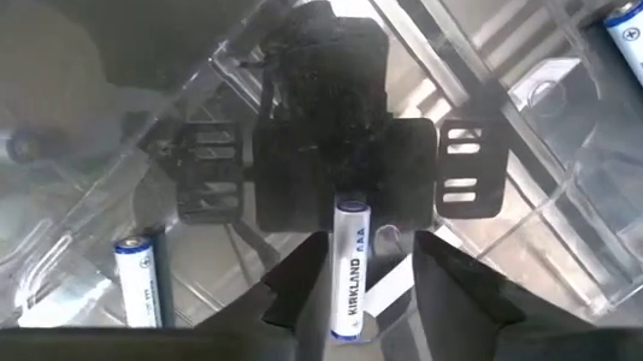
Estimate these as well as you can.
What's the depth to the spot at pixel (218, 255)? Give it in centimetres. Answer in JSON. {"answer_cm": 12.6}
Depth estimate for the spot at pixel (184, 244), please. Give it in centimetres. Answer in JSON. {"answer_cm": 12.5}
Tell me the distance from the viewpoint to the spot at pixel (379, 125). Give it in centimetres. Answer in JSON. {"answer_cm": 11.5}
From the camera, how far is the spot at pixel (76, 78)? Give it in centimetres. Answer in JSON. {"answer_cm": 11.3}
how far between the spot at pixel (561, 152) and the spot at pixel (184, 244)
Give it in centimetres. Answer in JSON. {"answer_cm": 12.0}
The spot at pixel (160, 106) — depth? Give it in centimetres. Answer in JSON. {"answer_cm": 11.4}
